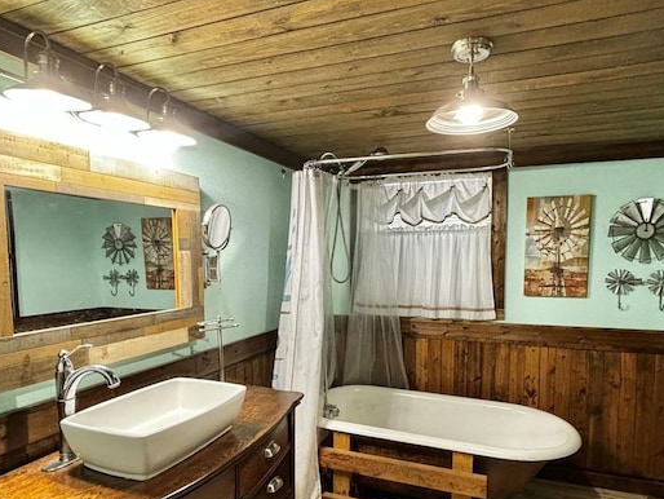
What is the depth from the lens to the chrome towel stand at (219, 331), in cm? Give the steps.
Opposite edges: (199, 321), (225, 381)
Actual span across the view ≈ 33.4 cm
Apparent span = √((225 − 199)² + (381 − 321)²) = 65 px
Focal length ≈ 420 px
Distance = focal length × actual span / apparent span = 420 × 33.4 / 65 = 215.8 cm
